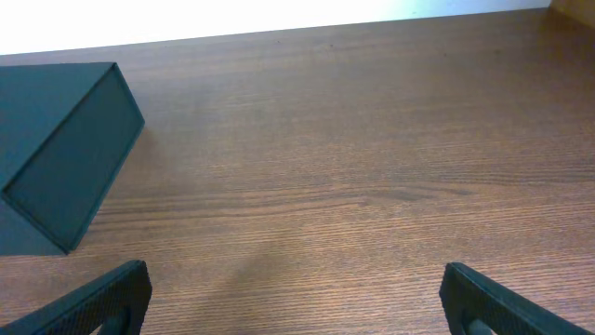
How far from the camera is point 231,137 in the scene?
35.5 cm

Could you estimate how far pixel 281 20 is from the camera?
559mm

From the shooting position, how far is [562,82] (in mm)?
401

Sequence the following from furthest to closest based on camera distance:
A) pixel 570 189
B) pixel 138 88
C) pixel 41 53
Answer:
pixel 41 53
pixel 138 88
pixel 570 189

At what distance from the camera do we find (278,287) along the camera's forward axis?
0.749 ft

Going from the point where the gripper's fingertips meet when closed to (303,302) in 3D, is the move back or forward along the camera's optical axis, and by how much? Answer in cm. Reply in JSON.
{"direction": "forward", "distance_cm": 12.4}

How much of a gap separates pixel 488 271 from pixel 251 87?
0.349m

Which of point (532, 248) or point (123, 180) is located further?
point (123, 180)

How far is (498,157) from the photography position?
0.311 m

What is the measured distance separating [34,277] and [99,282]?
0.793 ft

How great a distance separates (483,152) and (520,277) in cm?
14.0

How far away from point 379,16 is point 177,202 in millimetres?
507

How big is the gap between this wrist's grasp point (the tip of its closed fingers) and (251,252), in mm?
163

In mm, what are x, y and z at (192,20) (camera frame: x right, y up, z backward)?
(-186, 265, -546)

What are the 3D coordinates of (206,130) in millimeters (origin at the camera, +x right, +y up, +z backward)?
(-107, 43, -366)

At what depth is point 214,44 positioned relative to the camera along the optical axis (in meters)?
0.538

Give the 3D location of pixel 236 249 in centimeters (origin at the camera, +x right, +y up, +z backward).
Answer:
(-4.9, -6.9, -25.2)

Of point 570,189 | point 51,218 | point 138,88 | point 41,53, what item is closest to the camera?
point 51,218

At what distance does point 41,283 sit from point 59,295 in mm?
23

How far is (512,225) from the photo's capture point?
25.4cm

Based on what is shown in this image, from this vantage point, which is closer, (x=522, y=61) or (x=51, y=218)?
(x=51, y=218)

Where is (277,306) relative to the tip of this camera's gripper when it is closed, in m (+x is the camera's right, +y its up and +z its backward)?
(-0.012, -0.067, -0.123)

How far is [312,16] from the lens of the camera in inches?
22.06

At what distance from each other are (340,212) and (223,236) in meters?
0.105

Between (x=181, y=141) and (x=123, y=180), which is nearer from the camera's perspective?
(x=123, y=180)

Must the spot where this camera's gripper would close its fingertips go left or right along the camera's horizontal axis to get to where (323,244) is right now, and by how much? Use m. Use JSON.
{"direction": "right", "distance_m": 0.024}

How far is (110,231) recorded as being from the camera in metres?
0.271
